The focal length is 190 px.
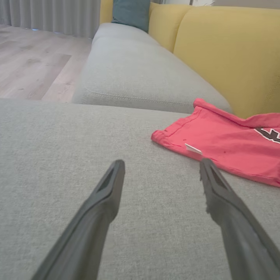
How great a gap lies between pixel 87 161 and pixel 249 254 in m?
0.223

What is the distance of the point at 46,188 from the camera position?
21.2 cm

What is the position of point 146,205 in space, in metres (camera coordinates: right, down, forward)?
(0.008, 0.072, 0.207)

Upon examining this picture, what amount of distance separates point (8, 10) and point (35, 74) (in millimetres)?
2374

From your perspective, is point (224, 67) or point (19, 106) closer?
point (19, 106)

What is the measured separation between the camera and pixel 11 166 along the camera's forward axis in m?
0.233

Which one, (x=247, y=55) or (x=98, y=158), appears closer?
(x=98, y=158)

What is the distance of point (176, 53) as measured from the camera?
144.0 cm

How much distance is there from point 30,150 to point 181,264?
8.88 inches

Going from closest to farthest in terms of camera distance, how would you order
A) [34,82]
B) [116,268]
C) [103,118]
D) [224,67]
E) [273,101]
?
[116,268] → [103,118] → [273,101] → [224,67] → [34,82]

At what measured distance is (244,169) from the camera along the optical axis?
0.857ft

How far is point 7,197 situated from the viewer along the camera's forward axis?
0.199 m

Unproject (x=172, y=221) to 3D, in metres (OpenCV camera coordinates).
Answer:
(0.034, 0.086, 0.194)

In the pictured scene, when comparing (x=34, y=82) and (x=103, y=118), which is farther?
(x=34, y=82)

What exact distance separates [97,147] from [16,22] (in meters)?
3.830

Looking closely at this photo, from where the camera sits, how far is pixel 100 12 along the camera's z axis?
2487mm

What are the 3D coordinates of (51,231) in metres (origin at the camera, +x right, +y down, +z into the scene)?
(-0.080, 0.083, 0.175)

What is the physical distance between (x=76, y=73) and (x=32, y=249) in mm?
1746

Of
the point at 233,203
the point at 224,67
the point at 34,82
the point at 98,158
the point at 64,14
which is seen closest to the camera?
the point at 233,203

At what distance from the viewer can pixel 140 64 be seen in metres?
0.796

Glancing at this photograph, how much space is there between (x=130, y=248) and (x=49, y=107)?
1.021 ft

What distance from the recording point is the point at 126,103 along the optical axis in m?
0.583

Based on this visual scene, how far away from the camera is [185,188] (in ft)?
0.761
